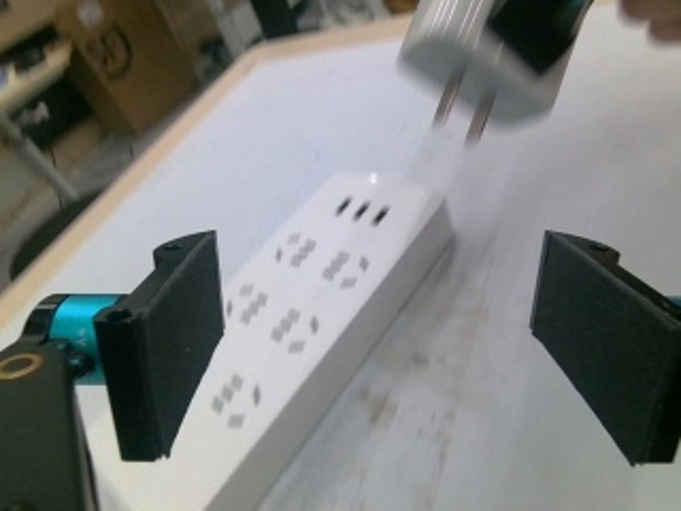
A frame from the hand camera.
Question: Depth reading at the point at [560, 490] (centimeters)? Format: JSON
Answer: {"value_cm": 17.0}

Question: I wonder if the point at [635, 103] is further away from the camera than the point at [7, 388]. Format: JSON
Answer: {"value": true}

Question: Between the point at [292, 299] and the point at [143, 124], what's the distance (centimeters)? Format: JSON
Answer: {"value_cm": 272.2}

